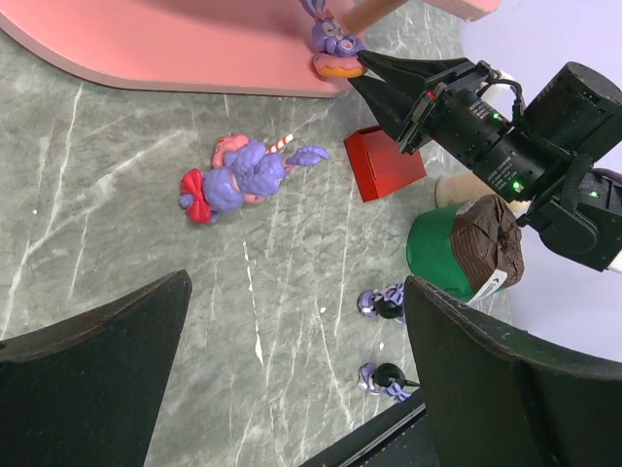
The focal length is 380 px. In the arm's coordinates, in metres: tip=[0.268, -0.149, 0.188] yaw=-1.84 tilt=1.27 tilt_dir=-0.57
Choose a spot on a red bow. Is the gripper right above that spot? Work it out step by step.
Red bow: pixel (199, 213)
Spot straight below the gripper: (134, 306)
Offset right in the picture ≈ 0.032 m
Offset up in the picture ≈ 0.072 m
Picture right, in the arm's axes = (cos(yaw), sin(yaw)) = (cos(-1.84), sin(-1.84)) = (-0.266, -0.964)
Picture up, in the arm's axes = (-sin(yaw), cos(yaw)) = (0.964, -0.266)
Move = offset right × picture right + offset up × picture up = 0.032 × (-0.266, -0.964) + 0.072 × (0.964, -0.266) = (0.061, -0.050) m
New position = tip + move = (0.268, -0.149) + (0.061, -0.050) = (0.329, -0.199) m
Distance to move = √(0.061² + (-0.050)²) = 0.079 m
Lined up (within 0.02 m)? 0.079 ≥ 0.02, so no
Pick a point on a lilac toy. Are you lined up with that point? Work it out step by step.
Lilac toy: pixel (254, 172)
Spot straight below the gripper: (134, 306)
Offset right in the picture ≈ 0.043 m
Offset up in the picture ≈ 0.092 m
Picture right, in the arm's axes = (cos(yaw), sin(yaw)) = (cos(-1.84), sin(-1.84)) = (-0.266, -0.964)
Picture up, in the arm's axes = (-sin(yaw), cos(yaw)) = (0.964, -0.266)
Move = offset right × picture right + offset up × picture up = 0.043 × (-0.266, -0.964) + 0.092 × (0.964, -0.266) = (0.077, -0.066) m
New position = tip + move = (0.268, -0.149) + (0.077, -0.066) = (0.345, -0.215) m
Distance to move = √(0.077² + (-0.066)²) = 0.101 m
Lined up (within 0.02 m)? 0.101 ≥ 0.02, so no
